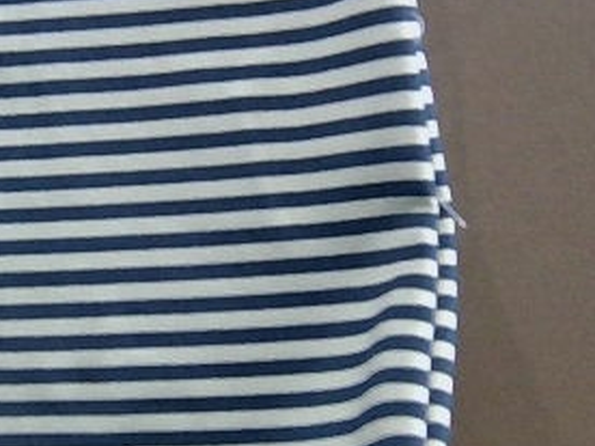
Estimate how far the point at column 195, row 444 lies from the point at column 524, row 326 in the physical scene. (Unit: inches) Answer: 2.6 in.
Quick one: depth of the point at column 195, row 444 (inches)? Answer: 7.4 in.
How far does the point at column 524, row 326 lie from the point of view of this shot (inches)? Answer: 7.7 in.
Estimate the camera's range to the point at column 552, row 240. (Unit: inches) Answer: 7.8 in.
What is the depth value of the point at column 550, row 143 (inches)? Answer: 7.8 in.
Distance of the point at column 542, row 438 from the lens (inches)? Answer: 7.6 in.
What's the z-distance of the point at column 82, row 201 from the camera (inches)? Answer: 7.7 in.
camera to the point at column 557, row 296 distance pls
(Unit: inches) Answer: 7.7 in.
